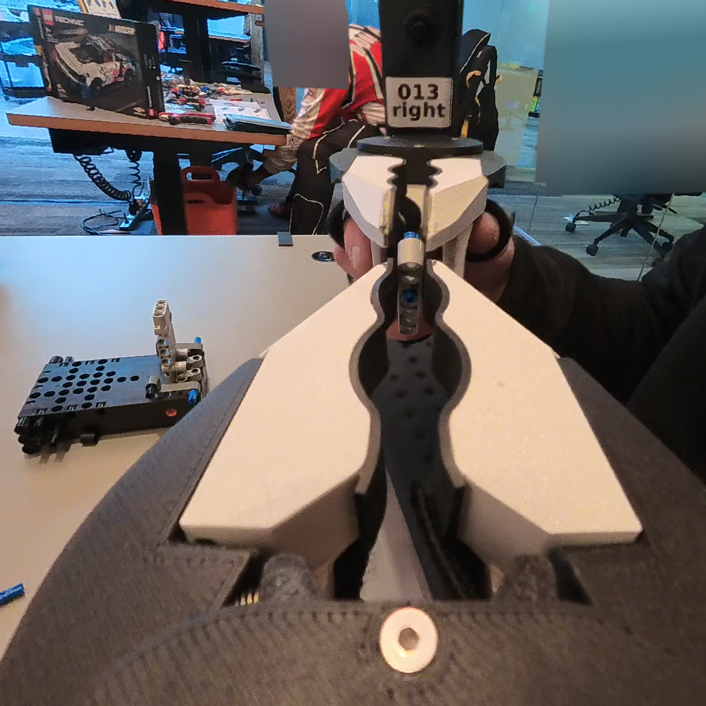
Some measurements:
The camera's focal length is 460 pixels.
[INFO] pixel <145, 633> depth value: 6.0 centimeters
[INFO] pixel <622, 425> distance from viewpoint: 7.5 centimeters
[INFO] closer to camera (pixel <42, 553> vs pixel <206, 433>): pixel <206, 433>
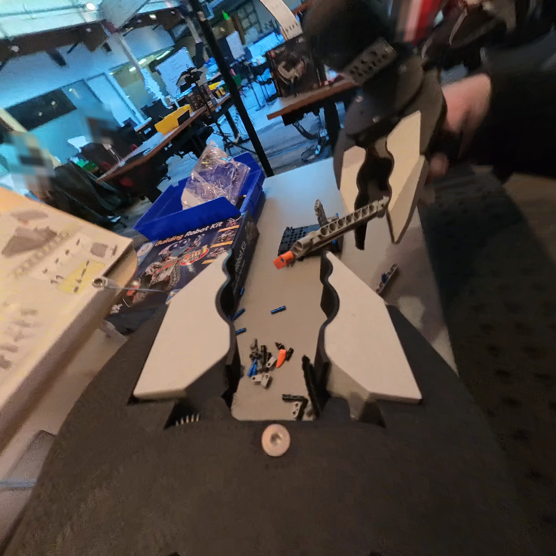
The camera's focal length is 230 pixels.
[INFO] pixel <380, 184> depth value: 23.2 centimeters
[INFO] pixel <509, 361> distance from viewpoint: 19.3 centimeters
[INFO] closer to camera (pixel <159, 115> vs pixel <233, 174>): pixel <233, 174>
